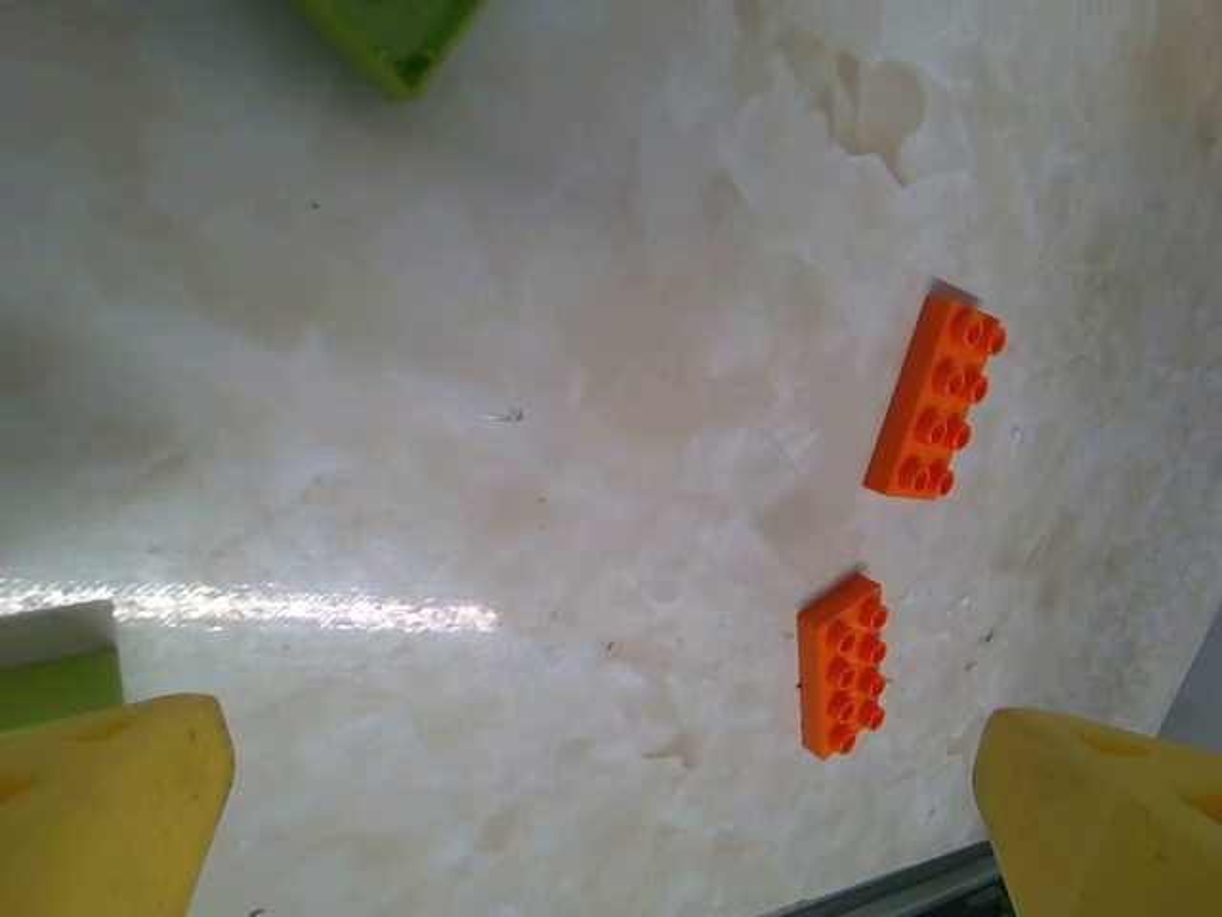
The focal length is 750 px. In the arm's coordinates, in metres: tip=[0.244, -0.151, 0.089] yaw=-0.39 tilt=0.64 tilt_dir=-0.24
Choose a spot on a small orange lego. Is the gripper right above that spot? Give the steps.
Small orange lego: at (842, 648)
Where the gripper would land: (378, 524)
Gap right in the picture ≈ 0.144 m
Gap up in the picture ≈ -0.079 m
Picture right, in the arm's axes = (cos(yaw), sin(yaw)) = (cos(-0.39), sin(-0.39)) = (0.925, -0.380)
Picture up, in the arm's axes = (-sin(yaw), cos(yaw)) = (0.380, 0.925)
Move = gap right × picture right + gap up × picture up = 0.144 × (0.925, -0.380) + (-0.079) × (0.380, 0.925) = (0.103, -0.128) m
Target = tip + move = (0.244, -0.151) + (0.103, -0.128) = (0.347, -0.279) m
Distance to move = √(0.103² + (-0.128)²) = 0.164 m
Lined up (within 0.02 m)? 0.164 ≥ 0.02, so no
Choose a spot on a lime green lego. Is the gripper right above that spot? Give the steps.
Lime green lego: at (396, 39)
Where the gripper would land: (378, 524)
Gap right in the picture ≈ 0.007 m
Gap up in the picture ≈ 0.086 m
Picture right, in the arm's axes = (cos(yaw), sin(yaw)) = (cos(-0.39), sin(-0.39)) = (0.925, -0.380)
Picture up, in the arm's axes = (-sin(yaw), cos(yaw)) = (0.380, 0.925)
Move = gap right × picture right + gap up × picture up = 0.007 × (0.925, -0.380) + 0.086 × (0.380, 0.925) = (0.039, 0.077) m
Target = tip + move = (0.244, -0.151) + (0.039, 0.077) = (0.283, -0.074) m
Distance to move = √(0.039² + 0.077²) = 0.086 m
Lined up (within 0.02 m)? 0.086 ≥ 0.02, so no
